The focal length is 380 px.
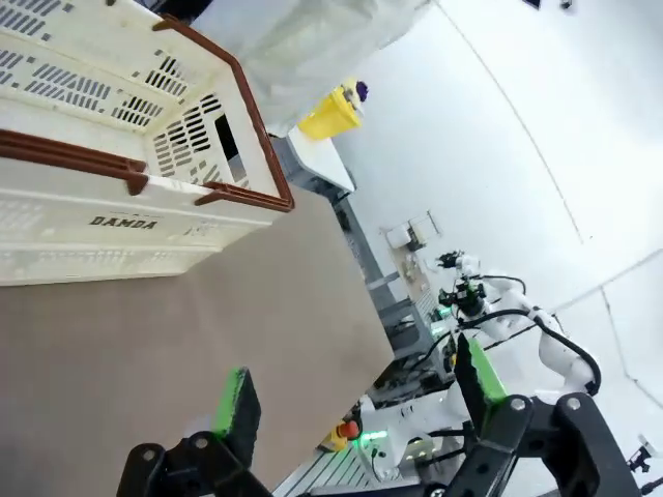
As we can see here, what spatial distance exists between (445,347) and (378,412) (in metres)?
1.978

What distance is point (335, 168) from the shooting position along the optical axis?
1.605 m

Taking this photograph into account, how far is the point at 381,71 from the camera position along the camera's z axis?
15.585 feet

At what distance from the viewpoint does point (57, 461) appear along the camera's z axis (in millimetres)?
236

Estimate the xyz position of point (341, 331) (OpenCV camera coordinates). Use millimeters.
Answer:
(23, 193, 927)

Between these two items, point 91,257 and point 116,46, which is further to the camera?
point 116,46

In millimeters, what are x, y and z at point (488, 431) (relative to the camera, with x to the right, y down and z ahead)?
(39, 44, 81)

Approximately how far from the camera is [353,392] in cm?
84.0

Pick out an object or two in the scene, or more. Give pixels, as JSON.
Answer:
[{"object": "Shopping basket", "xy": [125, 155]}]

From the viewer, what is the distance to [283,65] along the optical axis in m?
0.736

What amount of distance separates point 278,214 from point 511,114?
470.1 cm

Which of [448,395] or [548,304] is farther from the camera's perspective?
[548,304]

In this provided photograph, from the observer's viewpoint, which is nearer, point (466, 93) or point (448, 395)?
point (448, 395)

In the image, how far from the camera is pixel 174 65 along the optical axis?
428 millimetres

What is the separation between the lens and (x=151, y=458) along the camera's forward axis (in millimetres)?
82

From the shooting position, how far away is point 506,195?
426.6 centimetres

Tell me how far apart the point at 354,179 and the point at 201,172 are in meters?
4.639

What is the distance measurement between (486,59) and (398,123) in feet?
4.961
